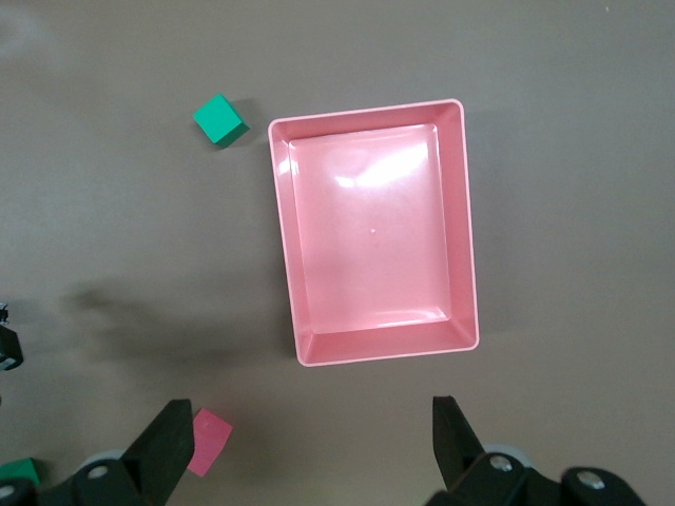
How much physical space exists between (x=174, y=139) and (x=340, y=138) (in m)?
0.244

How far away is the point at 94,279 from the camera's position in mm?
630

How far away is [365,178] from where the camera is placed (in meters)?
0.602

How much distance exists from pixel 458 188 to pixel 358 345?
257 mm

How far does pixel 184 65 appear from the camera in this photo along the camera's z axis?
58.2cm

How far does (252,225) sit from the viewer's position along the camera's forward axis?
61.4cm

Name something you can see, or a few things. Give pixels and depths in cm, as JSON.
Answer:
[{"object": "pink bin", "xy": [465, 234], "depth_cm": 52.7}]

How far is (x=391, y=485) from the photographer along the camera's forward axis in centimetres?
67.3

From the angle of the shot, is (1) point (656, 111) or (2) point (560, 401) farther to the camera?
(2) point (560, 401)

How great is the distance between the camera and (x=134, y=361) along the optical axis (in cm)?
64.9

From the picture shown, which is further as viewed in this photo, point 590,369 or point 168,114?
point 590,369

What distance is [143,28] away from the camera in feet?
1.889

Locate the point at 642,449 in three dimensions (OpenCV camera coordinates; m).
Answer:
(0.491, 0.316, 0.655)

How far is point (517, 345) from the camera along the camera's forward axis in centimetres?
63.4

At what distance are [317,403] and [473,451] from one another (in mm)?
575

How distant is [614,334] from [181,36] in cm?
78.6

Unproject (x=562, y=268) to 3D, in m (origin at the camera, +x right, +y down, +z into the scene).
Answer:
(0.338, 0.021, 0.615)
